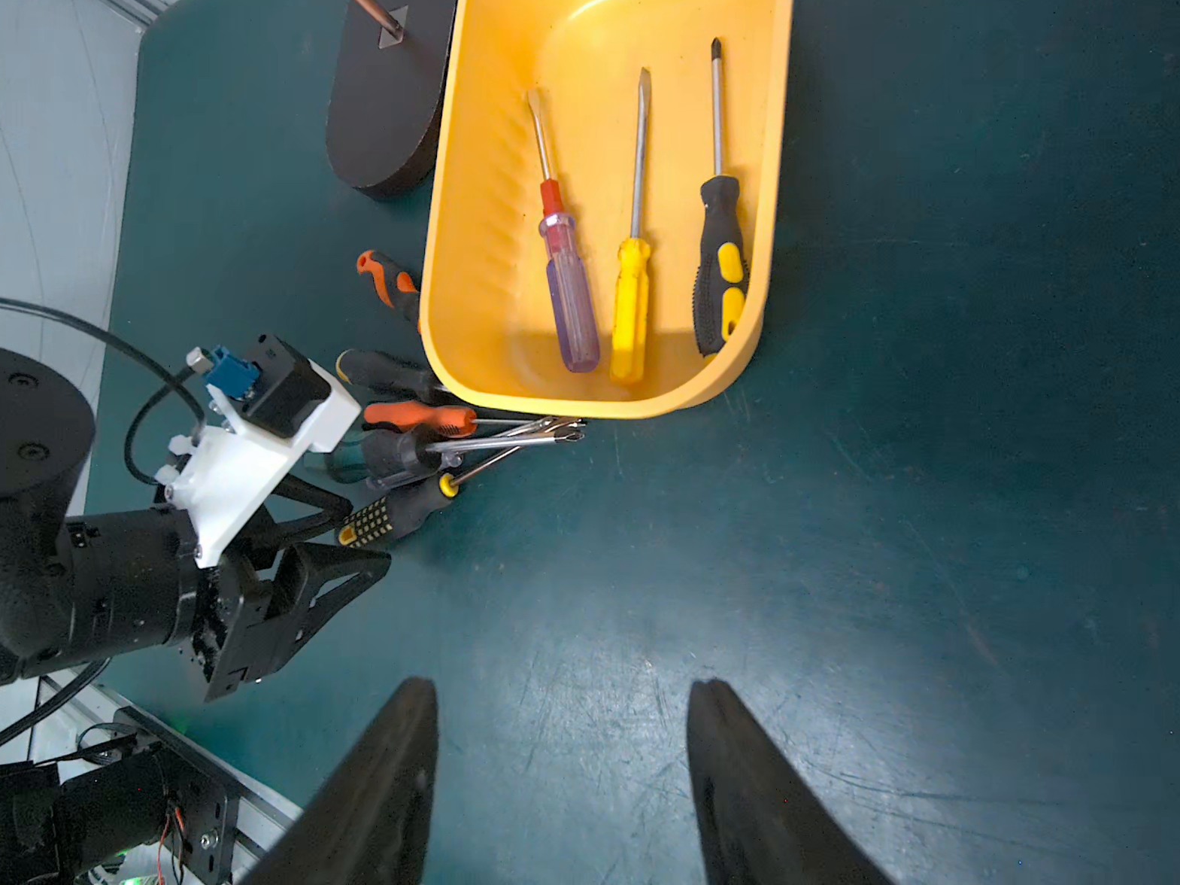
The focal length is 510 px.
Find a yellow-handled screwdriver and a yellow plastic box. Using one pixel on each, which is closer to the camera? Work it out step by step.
Yellow-handled screwdriver: pixel (633, 284), depth: about 25.5 cm
Yellow plastic box: pixel (562, 36), depth: about 30.4 cm
Comparison: 25.5 < 30.4
Closer: yellow-handled screwdriver
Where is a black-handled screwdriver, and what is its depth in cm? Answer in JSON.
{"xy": [718, 299], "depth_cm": 22.7}
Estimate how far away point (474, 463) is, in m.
0.311
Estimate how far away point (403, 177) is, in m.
0.360
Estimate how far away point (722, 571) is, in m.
0.237
